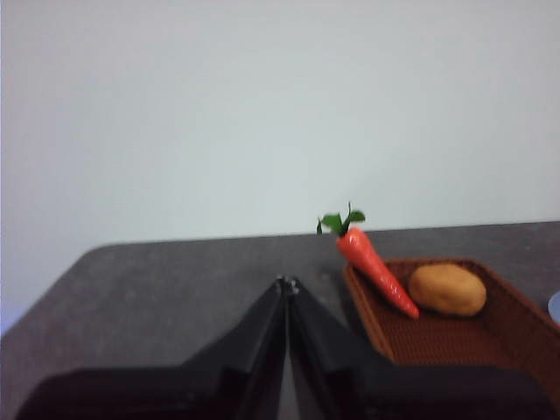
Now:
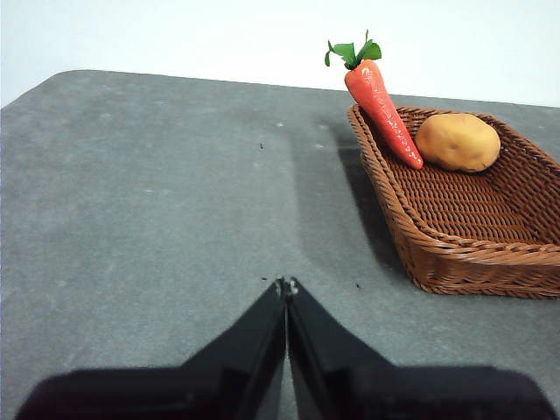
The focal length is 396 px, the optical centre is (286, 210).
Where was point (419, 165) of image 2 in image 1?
[416, 316]
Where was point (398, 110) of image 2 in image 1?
[388, 264]
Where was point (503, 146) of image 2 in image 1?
[489, 292]
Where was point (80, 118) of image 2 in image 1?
[108, 300]
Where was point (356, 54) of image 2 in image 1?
[343, 223]
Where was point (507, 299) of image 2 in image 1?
out of view
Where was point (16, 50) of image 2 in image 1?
[50, 234]
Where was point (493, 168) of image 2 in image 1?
[484, 313]
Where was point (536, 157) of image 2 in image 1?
[518, 302]
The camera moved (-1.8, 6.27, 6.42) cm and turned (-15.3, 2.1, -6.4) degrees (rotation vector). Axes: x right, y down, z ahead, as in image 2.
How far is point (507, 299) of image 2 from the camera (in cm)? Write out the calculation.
Same point in image 1: out of view, so can't triangulate
Depth by eye ≈ 31.4 cm
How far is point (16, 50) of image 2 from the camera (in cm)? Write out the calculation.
Same point in image 1: (50, 234)
Lens distortion: small
With the camera's turn undone = (50, 234) rotated by (15.3, -2.1, 6.4) degrees = (27, 97)
Disparity in y = 97 - 50 = 47 px
Pixels from centre = 97 - 210 = -113 px
Depth = (focal length × move down - pixels from centre × move ahead) / disparity = (396 × 6.27 - (-113) × 6.42) / 47 = (2482.92 - (-725.46)) / 47 = 3208.38 / 47 = 68.3 cm
